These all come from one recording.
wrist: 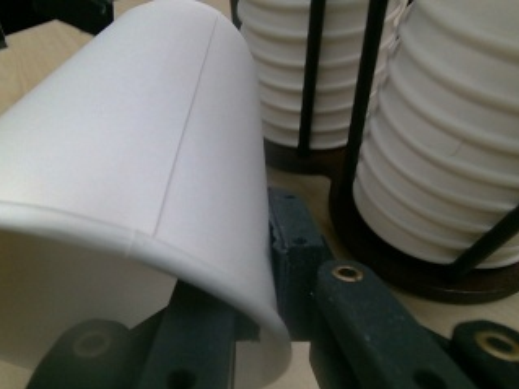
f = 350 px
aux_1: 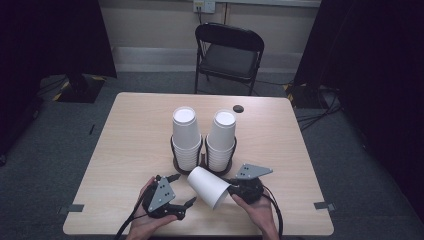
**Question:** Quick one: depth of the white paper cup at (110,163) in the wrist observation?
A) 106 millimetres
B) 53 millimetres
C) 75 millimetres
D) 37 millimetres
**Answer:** B

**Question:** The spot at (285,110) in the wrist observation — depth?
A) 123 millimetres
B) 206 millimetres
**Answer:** B

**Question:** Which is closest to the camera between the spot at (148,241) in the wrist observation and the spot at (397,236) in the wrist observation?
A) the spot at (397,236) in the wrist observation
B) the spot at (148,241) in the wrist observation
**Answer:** B

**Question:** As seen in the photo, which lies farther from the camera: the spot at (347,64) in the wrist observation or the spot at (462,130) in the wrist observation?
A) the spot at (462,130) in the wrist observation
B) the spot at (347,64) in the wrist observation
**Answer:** B

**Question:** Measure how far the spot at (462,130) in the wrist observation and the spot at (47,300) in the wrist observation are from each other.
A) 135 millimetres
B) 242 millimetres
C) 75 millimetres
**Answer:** A

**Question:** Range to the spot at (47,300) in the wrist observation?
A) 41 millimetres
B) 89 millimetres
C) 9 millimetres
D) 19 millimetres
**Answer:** B

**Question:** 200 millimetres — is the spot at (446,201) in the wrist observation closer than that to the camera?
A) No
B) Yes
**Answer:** B

